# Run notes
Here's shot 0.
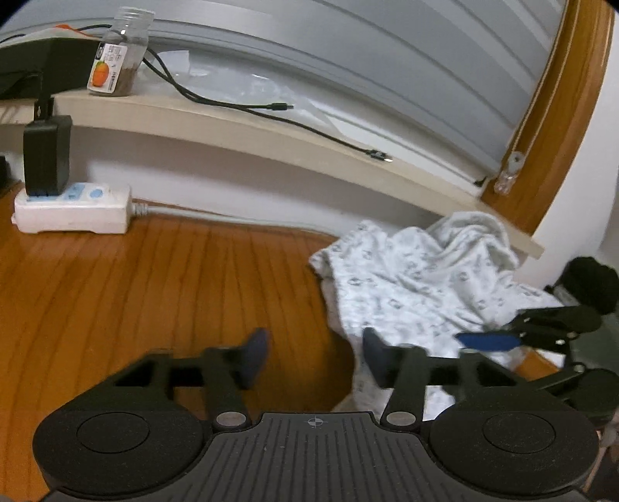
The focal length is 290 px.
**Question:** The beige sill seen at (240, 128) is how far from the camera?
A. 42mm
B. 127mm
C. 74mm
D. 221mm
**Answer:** D.

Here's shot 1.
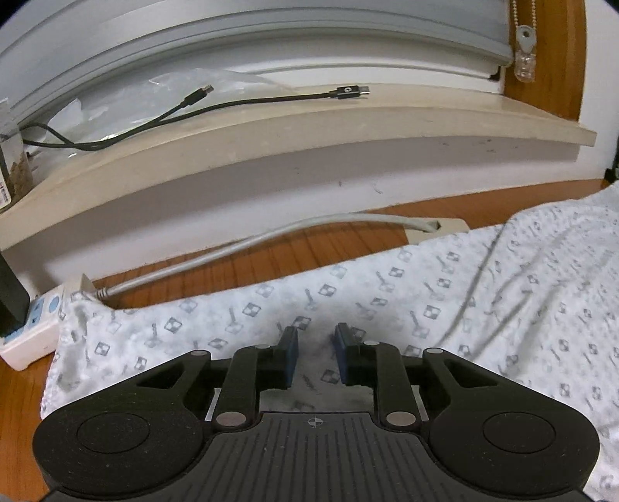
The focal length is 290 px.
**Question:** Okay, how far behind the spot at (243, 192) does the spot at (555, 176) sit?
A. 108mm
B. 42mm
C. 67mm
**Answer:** A.

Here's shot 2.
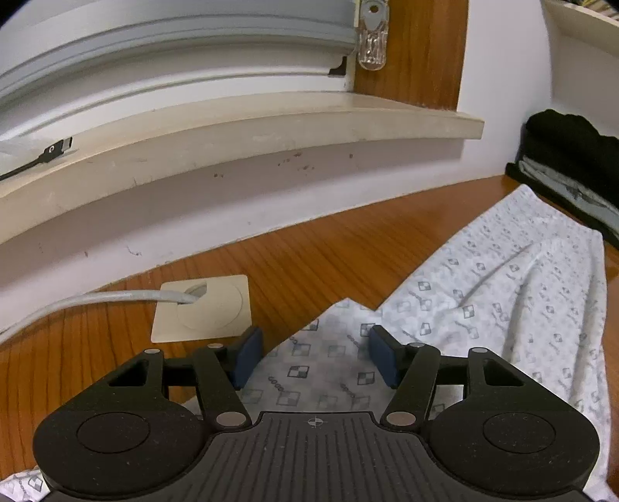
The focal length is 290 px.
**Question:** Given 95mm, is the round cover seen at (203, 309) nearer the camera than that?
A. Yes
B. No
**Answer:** B.

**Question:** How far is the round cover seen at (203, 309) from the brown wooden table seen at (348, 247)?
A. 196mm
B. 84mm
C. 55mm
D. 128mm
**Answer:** D.

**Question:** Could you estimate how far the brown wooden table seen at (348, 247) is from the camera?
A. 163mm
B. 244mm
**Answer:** B.

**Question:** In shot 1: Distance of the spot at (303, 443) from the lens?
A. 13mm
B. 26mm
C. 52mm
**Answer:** C.

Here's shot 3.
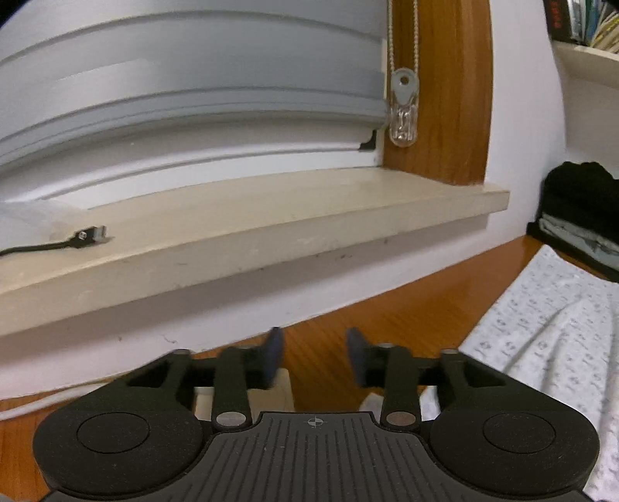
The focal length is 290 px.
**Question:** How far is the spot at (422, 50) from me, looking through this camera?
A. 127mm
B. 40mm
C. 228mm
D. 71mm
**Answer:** C.

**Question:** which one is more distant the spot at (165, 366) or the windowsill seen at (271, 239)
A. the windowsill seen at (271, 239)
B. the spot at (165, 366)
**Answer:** A.

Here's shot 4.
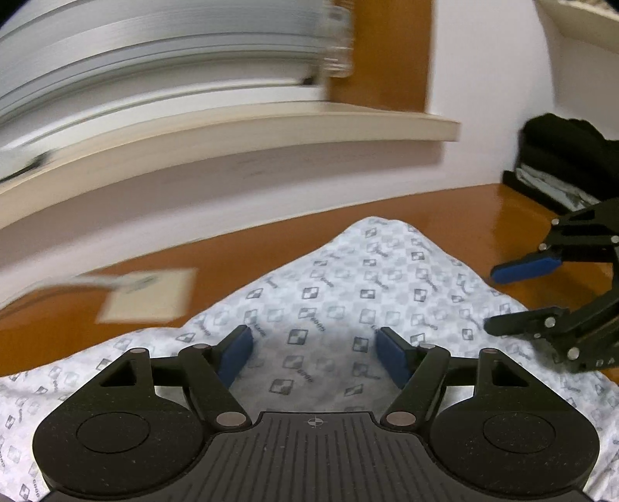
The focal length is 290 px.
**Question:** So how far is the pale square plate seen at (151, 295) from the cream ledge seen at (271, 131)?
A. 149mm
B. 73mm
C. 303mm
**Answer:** A.

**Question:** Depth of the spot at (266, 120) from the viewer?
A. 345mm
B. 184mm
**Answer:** B.

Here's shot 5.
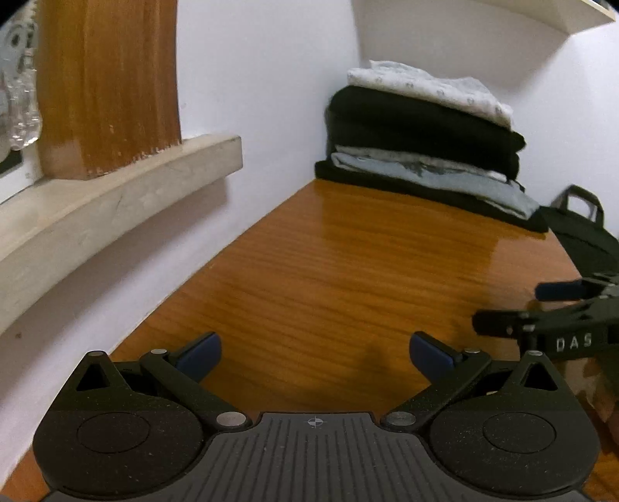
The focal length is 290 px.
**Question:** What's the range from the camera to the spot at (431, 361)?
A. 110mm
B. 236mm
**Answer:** A.

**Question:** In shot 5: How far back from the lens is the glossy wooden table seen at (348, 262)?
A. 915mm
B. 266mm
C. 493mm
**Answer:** B.

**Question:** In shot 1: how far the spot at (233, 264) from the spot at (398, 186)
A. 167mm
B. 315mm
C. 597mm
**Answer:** A.

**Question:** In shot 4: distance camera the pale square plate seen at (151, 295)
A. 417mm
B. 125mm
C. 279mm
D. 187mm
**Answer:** D.

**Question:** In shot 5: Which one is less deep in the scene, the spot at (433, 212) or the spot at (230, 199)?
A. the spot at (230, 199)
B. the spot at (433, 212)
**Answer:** A.

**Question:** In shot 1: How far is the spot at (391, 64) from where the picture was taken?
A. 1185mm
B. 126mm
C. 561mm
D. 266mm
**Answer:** D.

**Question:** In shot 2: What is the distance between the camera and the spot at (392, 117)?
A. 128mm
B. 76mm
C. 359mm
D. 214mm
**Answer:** D.

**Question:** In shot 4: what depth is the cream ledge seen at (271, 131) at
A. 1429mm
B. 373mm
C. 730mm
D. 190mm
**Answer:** D.

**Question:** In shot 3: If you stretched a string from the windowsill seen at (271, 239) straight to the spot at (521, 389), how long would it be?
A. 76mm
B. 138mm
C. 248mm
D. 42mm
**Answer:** B.

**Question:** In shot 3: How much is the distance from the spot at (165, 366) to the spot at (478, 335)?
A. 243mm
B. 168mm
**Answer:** A.

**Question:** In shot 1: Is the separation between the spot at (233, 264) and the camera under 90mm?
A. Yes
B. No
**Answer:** B.

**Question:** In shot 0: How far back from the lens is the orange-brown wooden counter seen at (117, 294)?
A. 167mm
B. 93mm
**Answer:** A.

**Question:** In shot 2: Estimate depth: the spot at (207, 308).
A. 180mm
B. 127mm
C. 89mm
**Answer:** A.

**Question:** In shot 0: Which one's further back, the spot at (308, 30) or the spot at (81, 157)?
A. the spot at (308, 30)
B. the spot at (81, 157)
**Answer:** A.

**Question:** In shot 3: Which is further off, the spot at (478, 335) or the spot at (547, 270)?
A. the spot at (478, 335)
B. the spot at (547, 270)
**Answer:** B.

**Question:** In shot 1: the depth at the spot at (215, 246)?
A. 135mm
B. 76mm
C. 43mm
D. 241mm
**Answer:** D.

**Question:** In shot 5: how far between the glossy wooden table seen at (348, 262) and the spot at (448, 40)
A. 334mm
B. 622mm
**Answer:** B.

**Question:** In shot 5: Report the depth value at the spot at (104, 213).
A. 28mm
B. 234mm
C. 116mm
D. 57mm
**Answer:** C.

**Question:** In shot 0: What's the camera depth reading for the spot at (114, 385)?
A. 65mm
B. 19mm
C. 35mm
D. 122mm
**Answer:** A.

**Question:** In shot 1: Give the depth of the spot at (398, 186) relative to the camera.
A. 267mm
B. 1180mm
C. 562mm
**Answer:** A.

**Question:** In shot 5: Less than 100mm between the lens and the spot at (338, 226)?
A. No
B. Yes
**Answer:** A.

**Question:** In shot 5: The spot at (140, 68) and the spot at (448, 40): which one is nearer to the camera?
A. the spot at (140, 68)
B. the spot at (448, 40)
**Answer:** A.

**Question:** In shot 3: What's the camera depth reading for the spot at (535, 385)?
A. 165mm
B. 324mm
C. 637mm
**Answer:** A.

